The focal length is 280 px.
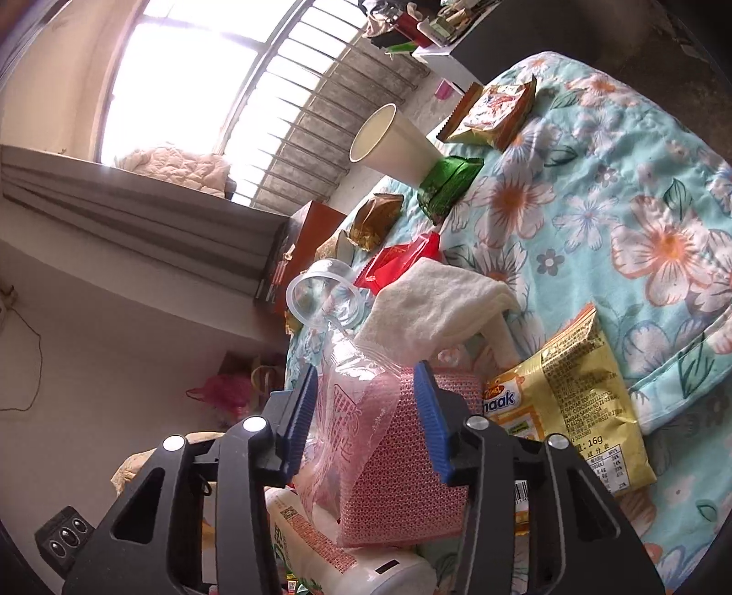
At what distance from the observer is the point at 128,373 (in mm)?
1099

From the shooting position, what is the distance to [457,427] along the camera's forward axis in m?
0.075

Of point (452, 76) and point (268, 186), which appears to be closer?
point (452, 76)

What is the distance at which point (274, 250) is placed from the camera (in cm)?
132.4

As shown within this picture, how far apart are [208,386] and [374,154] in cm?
147.8

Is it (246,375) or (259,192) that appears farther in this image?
(259,192)

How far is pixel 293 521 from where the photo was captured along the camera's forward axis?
15.3 cm

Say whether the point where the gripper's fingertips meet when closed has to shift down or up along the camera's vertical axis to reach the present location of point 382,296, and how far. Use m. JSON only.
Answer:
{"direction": "up", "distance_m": 0.040}

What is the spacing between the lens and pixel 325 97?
5.405ft

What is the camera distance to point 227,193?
6.037 feet

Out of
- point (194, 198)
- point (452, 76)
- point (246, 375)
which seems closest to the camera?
point (452, 76)

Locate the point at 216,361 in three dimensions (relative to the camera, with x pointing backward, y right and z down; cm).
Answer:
(-132.5, -77.3, 31.0)

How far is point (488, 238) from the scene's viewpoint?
0.186 m

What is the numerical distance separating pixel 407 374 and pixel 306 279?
7.05 inches

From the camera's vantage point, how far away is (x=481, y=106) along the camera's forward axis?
8.41 inches

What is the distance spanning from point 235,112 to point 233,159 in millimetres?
409

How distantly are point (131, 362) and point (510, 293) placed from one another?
165.9cm

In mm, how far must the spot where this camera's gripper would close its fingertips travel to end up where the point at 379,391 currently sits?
11

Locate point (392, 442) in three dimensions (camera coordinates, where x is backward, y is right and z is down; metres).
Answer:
(-0.125, 0.014, 0.068)

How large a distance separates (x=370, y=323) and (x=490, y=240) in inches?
4.11

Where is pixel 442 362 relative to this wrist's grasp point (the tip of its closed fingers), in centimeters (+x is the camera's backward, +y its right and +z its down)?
(-4.3, 5.0, 0.2)

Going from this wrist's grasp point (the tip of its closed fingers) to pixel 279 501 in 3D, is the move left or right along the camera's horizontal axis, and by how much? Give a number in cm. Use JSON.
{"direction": "left", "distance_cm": 7.0}

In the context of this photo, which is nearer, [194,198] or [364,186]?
[194,198]

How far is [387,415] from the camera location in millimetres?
127

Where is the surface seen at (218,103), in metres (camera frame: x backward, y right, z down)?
(-1.556, -1.114, -1.532)

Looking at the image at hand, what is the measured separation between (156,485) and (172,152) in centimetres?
224.9

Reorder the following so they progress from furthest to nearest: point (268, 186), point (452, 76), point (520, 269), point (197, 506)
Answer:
1. point (268, 186)
2. point (452, 76)
3. point (520, 269)
4. point (197, 506)
